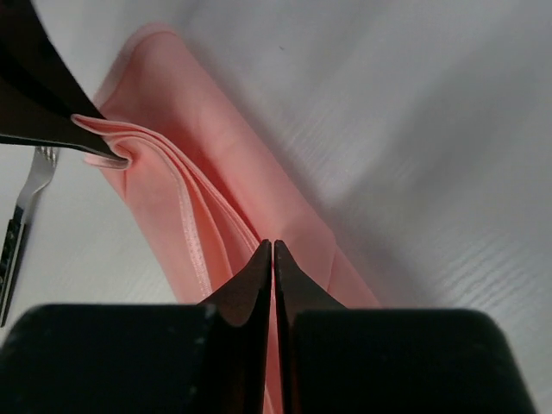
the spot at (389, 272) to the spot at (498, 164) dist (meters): 0.068
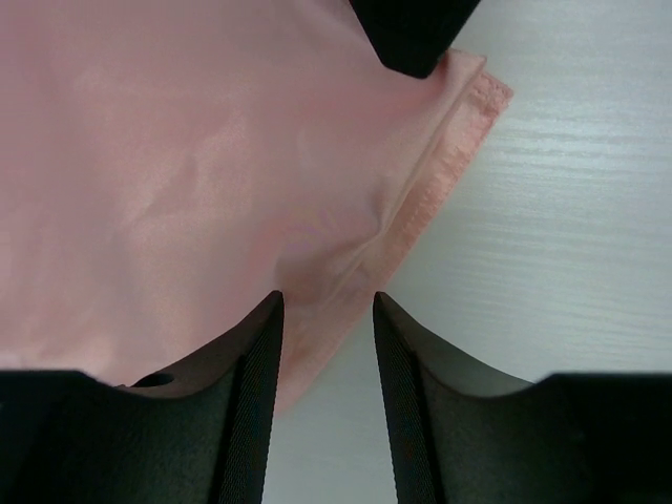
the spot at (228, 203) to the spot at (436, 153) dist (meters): 0.083
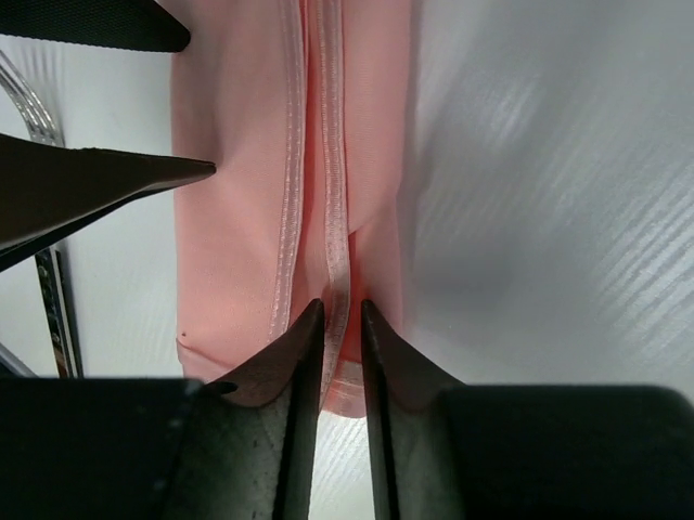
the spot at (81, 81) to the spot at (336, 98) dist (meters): 0.129
